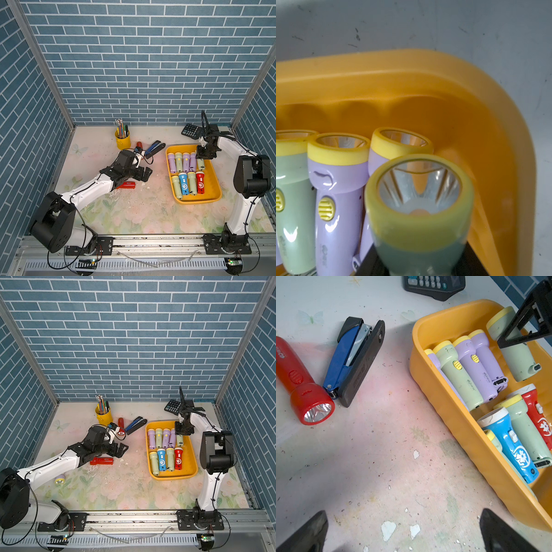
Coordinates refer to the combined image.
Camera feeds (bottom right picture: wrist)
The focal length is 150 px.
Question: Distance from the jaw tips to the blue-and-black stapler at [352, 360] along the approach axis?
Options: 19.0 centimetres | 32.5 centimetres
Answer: 19.0 centimetres

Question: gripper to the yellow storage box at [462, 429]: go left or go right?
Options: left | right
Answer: right

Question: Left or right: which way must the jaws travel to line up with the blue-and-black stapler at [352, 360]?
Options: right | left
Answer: left

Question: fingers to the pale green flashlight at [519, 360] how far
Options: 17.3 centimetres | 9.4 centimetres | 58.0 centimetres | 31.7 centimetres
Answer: 31.7 centimetres

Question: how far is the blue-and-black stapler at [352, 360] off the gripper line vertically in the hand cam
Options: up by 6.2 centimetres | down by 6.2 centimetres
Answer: up by 6.2 centimetres

